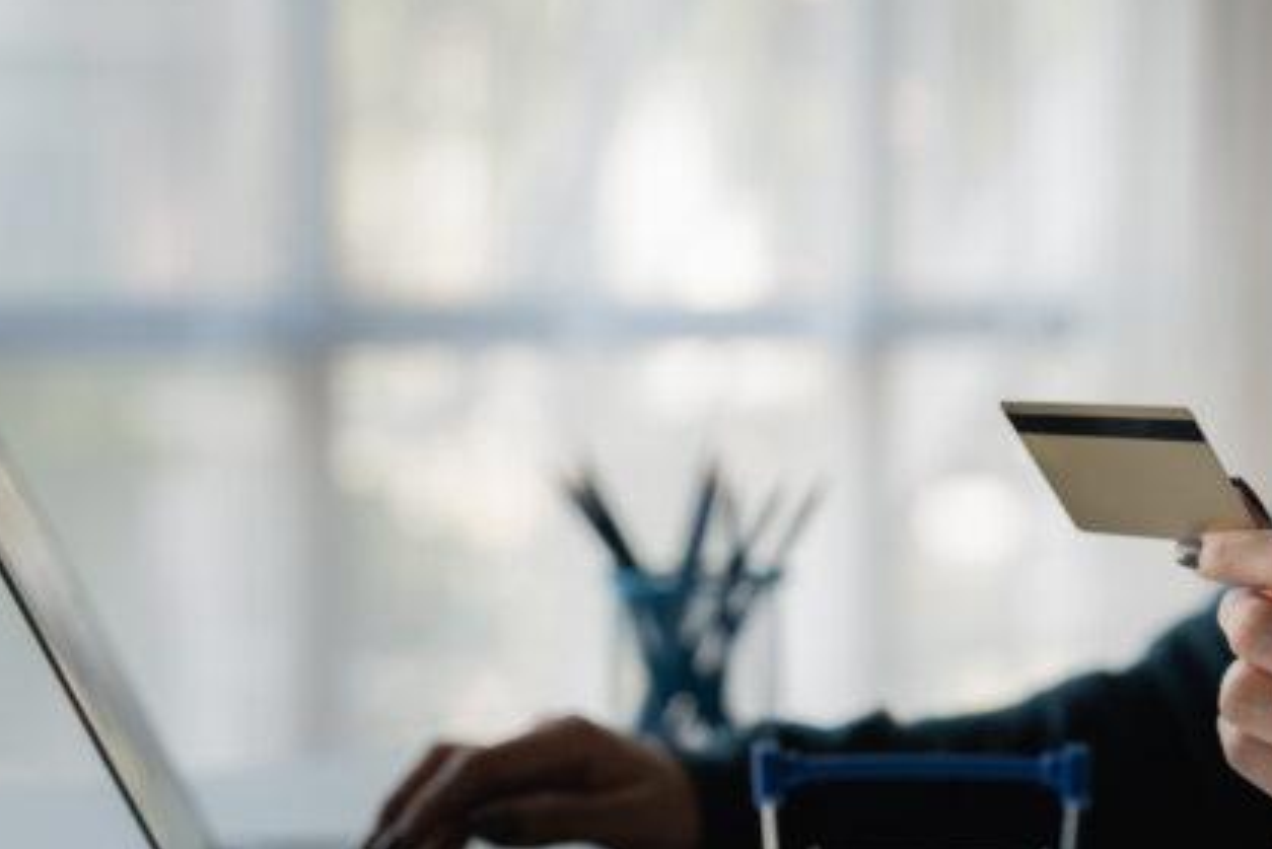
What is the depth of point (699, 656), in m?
1.60
